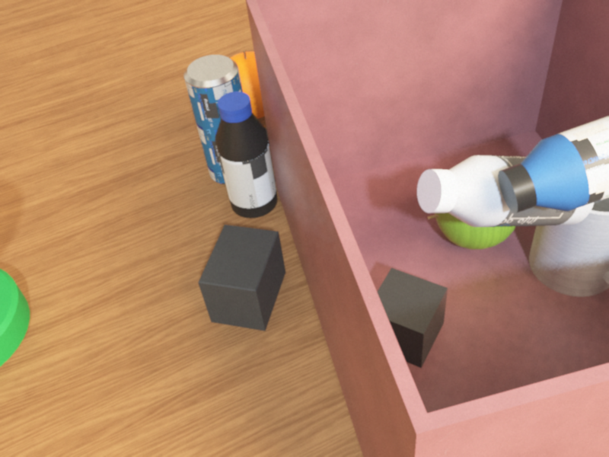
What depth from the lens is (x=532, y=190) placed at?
1.364ft

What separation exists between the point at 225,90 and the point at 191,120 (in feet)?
0.614

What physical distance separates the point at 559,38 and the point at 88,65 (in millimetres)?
611

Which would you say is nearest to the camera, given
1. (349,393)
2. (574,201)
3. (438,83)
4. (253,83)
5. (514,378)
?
(574,201)

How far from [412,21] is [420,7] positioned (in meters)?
0.014

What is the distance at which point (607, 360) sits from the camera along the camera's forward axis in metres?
0.525

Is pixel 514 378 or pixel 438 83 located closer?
pixel 514 378

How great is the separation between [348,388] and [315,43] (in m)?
0.299

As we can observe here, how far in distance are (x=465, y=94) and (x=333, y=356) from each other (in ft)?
1.007

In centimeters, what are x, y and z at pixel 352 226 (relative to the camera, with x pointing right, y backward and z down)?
(4.7, -65.1, -0.2)

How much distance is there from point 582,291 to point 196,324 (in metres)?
0.339

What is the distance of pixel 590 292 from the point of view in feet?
1.856

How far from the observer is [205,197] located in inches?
27.69

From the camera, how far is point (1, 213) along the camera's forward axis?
71.5cm

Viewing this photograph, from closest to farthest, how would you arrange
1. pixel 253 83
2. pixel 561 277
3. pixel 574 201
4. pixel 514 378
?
pixel 574 201 < pixel 514 378 < pixel 561 277 < pixel 253 83

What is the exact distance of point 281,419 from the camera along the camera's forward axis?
1.704 ft

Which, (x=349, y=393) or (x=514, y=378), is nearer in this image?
(x=349, y=393)

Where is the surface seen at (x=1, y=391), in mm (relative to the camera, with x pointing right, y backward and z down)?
(-259, -561, 139)

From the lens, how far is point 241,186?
0.643m

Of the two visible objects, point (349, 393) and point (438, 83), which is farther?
point (438, 83)

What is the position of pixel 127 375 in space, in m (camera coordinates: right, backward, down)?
(-0.151, -0.560, 0.126)

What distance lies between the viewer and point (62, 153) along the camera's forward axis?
0.778 metres

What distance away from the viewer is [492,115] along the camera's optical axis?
2.274ft
